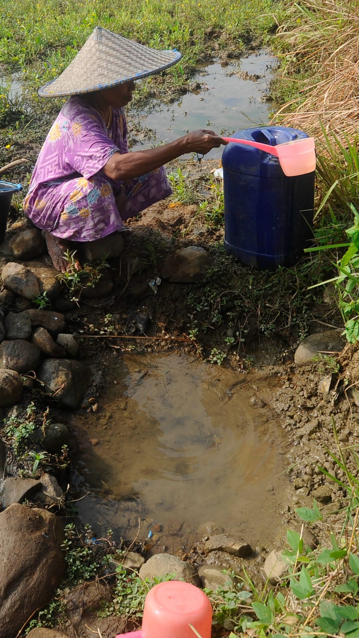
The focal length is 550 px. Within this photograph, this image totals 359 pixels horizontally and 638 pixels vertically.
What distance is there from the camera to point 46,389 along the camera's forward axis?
9.16ft

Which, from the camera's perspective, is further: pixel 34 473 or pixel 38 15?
pixel 38 15

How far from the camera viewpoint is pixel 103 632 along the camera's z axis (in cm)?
192

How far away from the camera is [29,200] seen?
128 inches

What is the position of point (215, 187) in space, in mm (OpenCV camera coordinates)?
(260, -955, 4031)

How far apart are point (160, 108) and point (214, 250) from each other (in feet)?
9.05

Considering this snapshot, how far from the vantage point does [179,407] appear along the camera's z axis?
2.90 meters

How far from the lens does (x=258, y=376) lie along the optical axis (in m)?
3.04

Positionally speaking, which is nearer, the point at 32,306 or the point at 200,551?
the point at 200,551

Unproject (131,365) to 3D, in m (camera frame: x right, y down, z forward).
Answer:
(-0.27, 0.26, 3.14)

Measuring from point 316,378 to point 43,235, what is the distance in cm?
180

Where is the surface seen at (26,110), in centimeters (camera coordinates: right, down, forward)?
(-147, -201, 533)

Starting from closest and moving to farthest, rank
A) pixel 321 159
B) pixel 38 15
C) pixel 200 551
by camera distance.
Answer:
pixel 200 551 → pixel 321 159 → pixel 38 15

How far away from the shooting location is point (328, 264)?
123 inches

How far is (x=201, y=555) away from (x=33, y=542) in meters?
0.68

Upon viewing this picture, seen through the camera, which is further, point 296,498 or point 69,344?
point 69,344

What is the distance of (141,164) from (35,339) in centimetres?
106

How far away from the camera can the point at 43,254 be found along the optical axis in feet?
11.1

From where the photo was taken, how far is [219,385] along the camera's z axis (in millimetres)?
3008

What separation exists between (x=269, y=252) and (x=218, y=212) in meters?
0.75

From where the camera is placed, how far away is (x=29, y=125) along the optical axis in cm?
510

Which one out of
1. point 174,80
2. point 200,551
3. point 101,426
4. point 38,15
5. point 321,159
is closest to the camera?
point 200,551

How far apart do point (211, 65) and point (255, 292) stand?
4.39 metres
